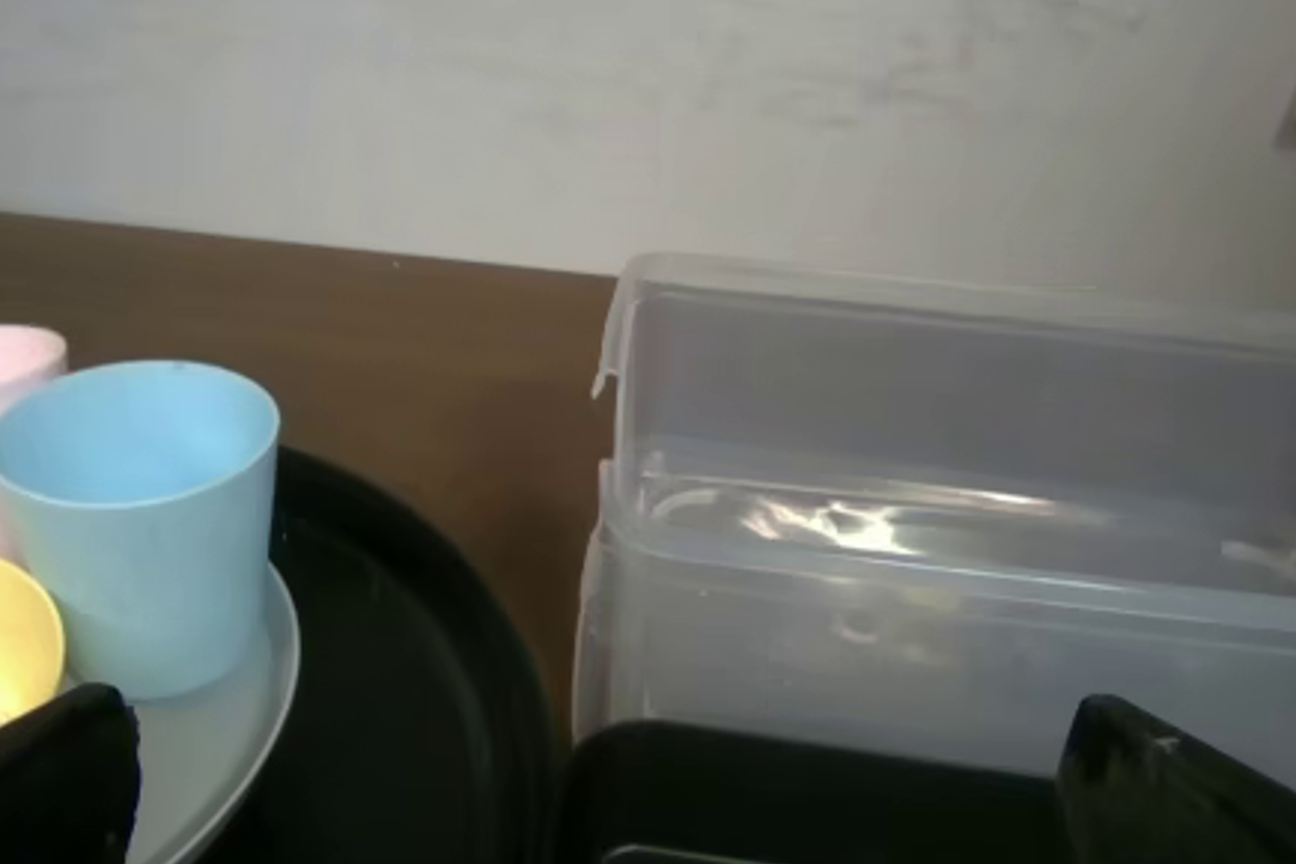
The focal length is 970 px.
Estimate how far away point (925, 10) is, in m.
0.53
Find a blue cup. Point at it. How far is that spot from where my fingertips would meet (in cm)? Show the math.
Where the fingertips would meet: pixel (591, 740), depth ~ 9.5 cm
Blue cup: pixel (135, 448), depth ~ 29.7 cm
Ahead = object depth - fingertip depth = 29.7 - 9.5 = 20.2 cm
Right of the fingertips ~ -14.1 cm
Down from the fingertips ~ -1.5 cm
Total distance = sqrt(ahead**2 + right**2 + down**2) = sqrt(20.2**2 + (-14.1)**2 + (-1.5)**2) = 24.7 cm
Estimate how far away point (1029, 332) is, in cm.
38.6
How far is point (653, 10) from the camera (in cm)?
55.0
